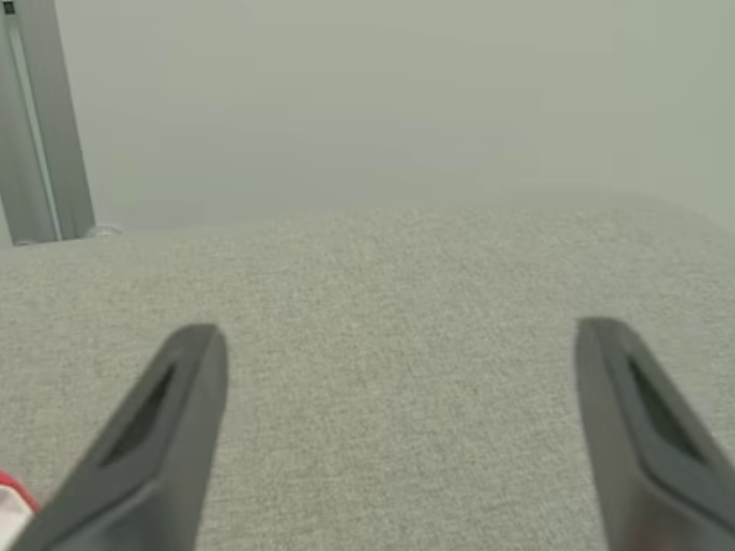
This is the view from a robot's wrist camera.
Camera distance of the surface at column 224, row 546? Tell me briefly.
Somewhere near 27.6 centimeters.
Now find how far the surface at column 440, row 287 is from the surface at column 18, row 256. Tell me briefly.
About 22.9 centimeters, straight-line.
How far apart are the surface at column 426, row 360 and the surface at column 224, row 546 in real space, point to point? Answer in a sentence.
The distance is about 12.4 centimeters.
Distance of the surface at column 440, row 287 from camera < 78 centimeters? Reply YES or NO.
YES
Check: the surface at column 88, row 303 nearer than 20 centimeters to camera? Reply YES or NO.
NO
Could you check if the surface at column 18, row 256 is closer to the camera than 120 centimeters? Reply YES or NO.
YES
